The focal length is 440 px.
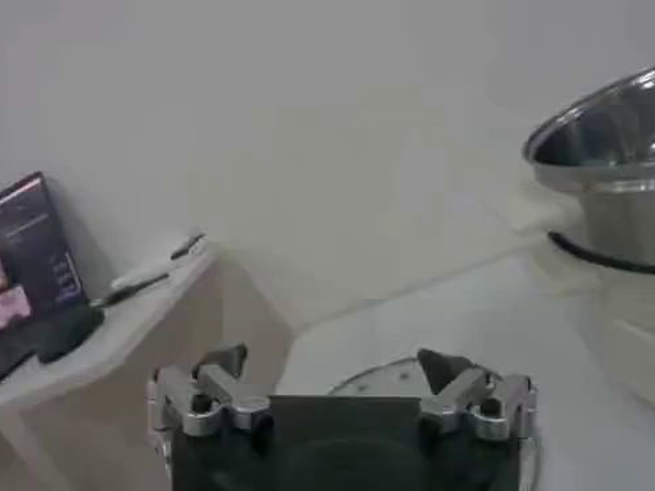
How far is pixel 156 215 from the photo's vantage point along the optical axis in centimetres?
77.5

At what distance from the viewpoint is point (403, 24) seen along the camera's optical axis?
0.608 metres

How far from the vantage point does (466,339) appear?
56.4 centimetres

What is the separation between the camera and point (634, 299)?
310 millimetres

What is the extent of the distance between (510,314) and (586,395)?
0.536 ft

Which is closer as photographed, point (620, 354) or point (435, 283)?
point (620, 354)

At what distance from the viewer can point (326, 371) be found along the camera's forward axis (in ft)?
2.125

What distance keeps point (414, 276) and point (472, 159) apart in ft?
0.688

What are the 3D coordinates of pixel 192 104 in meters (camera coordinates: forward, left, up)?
(0.697, 0.216, 0.226)

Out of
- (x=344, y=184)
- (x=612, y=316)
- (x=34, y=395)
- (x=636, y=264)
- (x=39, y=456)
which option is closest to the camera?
(x=636, y=264)

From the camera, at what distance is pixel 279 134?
2.267 ft

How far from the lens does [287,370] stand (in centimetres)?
70.3

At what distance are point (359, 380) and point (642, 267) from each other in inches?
14.79

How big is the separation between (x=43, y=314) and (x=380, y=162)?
67.6 centimetres

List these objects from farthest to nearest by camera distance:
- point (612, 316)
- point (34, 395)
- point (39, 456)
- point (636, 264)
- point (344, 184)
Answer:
point (39, 456), point (344, 184), point (34, 395), point (612, 316), point (636, 264)

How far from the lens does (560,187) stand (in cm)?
31.8

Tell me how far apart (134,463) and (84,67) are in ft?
2.784

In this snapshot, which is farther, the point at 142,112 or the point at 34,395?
the point at 142,112

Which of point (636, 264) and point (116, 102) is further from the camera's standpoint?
point (116, 102)

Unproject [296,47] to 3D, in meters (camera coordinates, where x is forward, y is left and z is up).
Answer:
(0.641, 0.045, 0.290)

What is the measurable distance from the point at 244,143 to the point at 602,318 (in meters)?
0.543

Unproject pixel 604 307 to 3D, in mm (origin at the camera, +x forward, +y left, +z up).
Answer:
(347, -215, -48)

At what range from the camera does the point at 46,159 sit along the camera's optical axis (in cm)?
77.2
